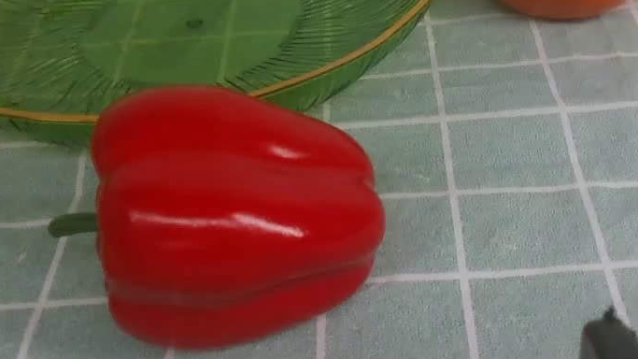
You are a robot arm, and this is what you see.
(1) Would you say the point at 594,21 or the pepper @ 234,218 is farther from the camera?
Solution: point at 594,21
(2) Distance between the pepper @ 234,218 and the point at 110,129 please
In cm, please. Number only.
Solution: 4.9
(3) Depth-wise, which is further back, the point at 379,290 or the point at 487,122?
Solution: point at 487,122
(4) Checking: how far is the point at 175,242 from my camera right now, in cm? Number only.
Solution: 23.3
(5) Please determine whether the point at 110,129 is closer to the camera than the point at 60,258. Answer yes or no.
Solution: yes
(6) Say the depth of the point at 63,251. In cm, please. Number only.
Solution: 31.3
